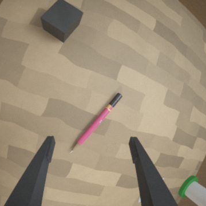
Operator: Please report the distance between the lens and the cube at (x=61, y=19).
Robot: approximately 16.6 centimeters
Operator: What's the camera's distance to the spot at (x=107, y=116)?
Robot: approximately 25.2 centimeters
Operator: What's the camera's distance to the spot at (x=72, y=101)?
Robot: approximately 23.0 centimeters
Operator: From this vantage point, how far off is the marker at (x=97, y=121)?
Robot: approximately 23.6 centimeters
